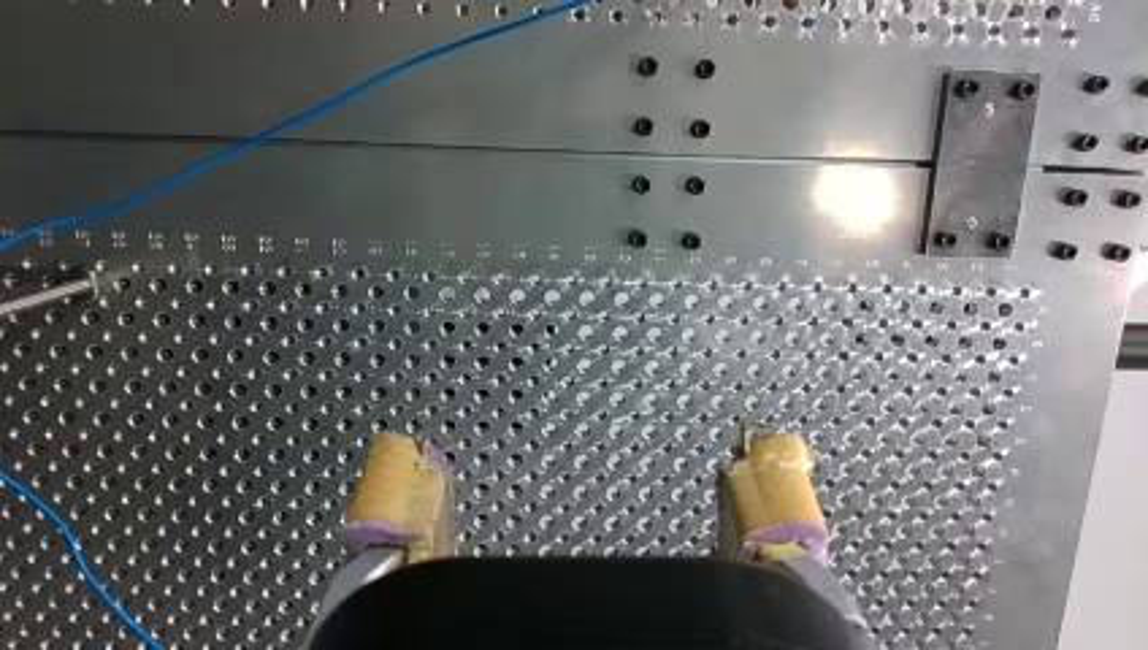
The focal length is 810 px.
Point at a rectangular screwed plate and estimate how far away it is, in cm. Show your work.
Position in the image: (981, 163)
Edge pixels: (968, 254), (991, 72)
Apparent size = sqrt((991 - 968)**2 + (254 - 72)**2) = 183 px
Real size ~ 9.6 cm
Distance = focal length * real size / apparent size = 810 * 9.6 / 183 = 42.5 cm
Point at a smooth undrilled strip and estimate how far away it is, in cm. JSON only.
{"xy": [407, 190], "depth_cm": 43.6}
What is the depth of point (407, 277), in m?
0.45
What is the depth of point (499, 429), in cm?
47.6
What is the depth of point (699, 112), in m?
0.43
